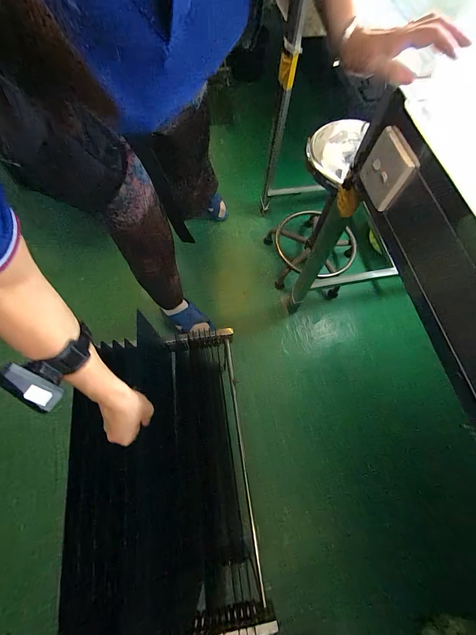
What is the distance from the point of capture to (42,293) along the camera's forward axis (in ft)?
1.069

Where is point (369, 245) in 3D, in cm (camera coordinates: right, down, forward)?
(58.4, -32.0, 125.1)

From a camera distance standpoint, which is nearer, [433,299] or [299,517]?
[433,299]

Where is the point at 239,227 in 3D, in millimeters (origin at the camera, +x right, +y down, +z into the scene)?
(6, -412, 1299)

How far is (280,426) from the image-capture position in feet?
3.172

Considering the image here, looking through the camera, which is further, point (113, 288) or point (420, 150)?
point (113, 288)

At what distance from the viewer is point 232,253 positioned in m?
1.289

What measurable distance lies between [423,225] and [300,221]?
0.883 m

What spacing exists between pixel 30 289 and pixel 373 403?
1065 millimetres

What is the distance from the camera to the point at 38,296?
0.321 m

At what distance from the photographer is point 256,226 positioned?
1282mm

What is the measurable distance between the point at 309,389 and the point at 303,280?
40.1cm

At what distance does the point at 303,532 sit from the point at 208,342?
64.9 cm

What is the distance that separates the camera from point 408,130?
40.8 cm

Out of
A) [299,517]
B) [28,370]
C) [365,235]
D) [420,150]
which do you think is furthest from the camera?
[365,235]

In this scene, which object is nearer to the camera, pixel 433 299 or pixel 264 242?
pixel 433 299

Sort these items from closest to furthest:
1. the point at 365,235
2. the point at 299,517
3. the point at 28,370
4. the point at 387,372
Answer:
the point at 28,370 → the point at 299,517 → the point at 387,372 → the point at 365,235

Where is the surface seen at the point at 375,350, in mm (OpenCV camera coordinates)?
(524, 125, 1076)

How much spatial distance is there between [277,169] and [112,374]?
1.060 meters

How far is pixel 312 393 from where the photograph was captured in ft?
3.395

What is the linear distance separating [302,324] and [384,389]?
1.220 feet

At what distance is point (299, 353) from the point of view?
1.075m

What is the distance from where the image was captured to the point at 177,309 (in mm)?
1042
